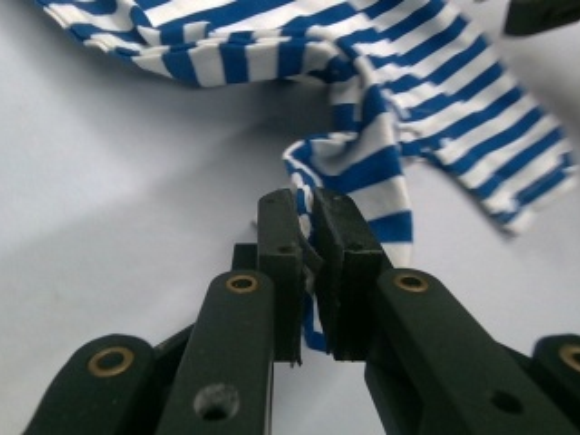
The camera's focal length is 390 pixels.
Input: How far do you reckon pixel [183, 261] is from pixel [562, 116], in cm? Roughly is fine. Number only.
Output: 34
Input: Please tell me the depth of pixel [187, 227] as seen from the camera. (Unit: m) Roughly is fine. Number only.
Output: 0.14
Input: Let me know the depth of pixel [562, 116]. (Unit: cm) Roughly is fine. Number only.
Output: 34
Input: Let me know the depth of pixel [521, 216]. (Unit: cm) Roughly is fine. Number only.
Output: 25
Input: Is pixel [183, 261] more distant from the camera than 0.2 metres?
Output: No
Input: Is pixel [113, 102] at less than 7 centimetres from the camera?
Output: No
